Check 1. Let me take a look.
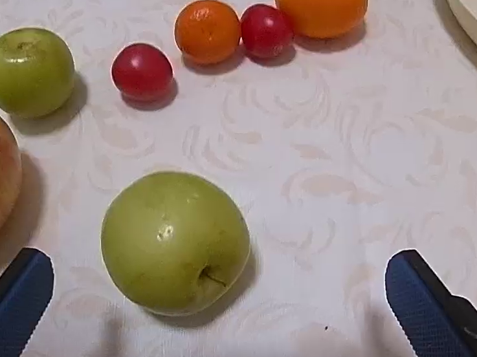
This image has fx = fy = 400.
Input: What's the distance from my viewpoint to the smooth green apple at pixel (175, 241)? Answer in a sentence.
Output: It's roughly 12.7 cm from the lens.
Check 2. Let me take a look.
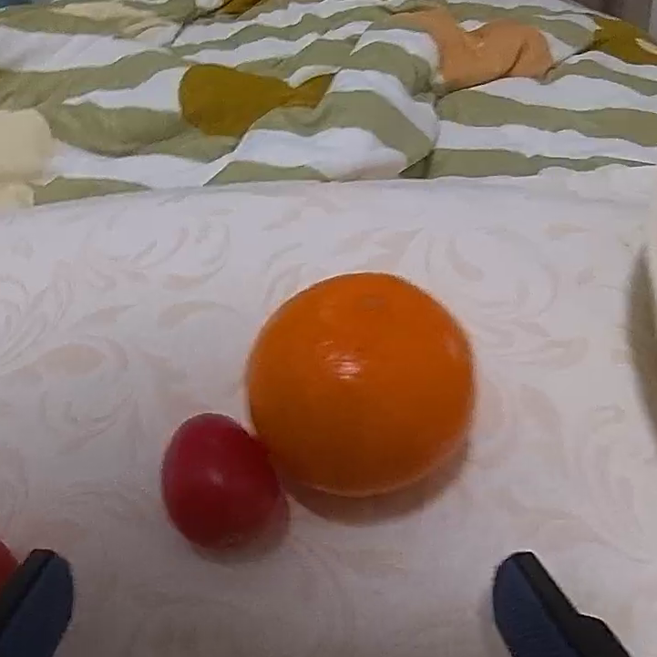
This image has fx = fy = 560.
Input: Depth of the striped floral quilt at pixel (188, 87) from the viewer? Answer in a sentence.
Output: That's 53.7 cm.
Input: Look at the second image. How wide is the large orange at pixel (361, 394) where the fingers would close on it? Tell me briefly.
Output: Approximately 5.4 cm.
